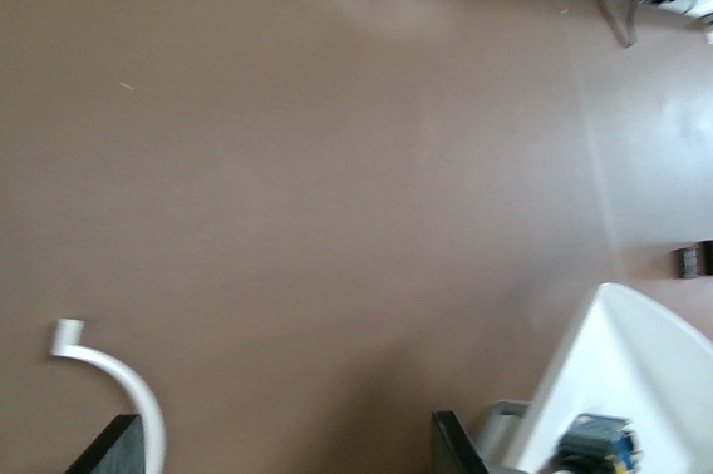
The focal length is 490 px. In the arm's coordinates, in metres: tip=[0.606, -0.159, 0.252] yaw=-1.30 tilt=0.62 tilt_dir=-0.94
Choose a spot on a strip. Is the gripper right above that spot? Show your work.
Strip: at (121, 380)
Where the gripper would land: (123, 356)
Offset right in the image ~ -0.004 m
Offset up in the image ~ -0.017 m
Image right, in the arm's axes = (cos(yaw), sin(yaw)) = (cos(-1.30), sin(-1.30)) = (0.267, -0.964)
Image up, in the arm's axes = (-sin(yaw), cos(yaw)) = (0.964, 0.267)
Move = offset right * image right + offset up * image up = -0.004 * (0.267, -0.964) + (-0.017) * (0.964, 0.267) = (-0.017, -0.001) m
New position = tip + move = (0.606, -0.159) + (-0.017, -0.001) = (0.589, -0.160) m
Length of the move = sqrt((-0.017)**2 + (-0.001)**2) = 0.017 m
Lined up (within 0.02 m)? 0.017 < 0.02, so yes
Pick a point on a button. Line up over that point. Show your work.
Button: at (593, 454)
Where the gripper would land: (123, 356)
Offset right in the image ~ 0.331 m
Offset up in the image ~ -0.090 m
Image right, in the arm's axes = (cos(yaw), sin(yaw)) = (cos(-1.30), sin(-1.30)) = (0.267, -0.964)
Image up, in the arm's axes = (-sin(yaw), cos(yaw)) = (0.964, 0.267)
Move = offset right * image right + offset up * image up = 0.331 * (0.267, -0.964) + (-0.090) * (0.964, 0.267) = (0.002, -0.343) m
New position = tip + move = (0.606, -0.159) + (0.002, -0.343) = (0.608, -0.502) m
Length of the move = sqrt(0.002**2 + (-0.343)**2) = 0.343 m
Lined up before moving (within 0.02 m)? 0.343 >= 0.02, so no
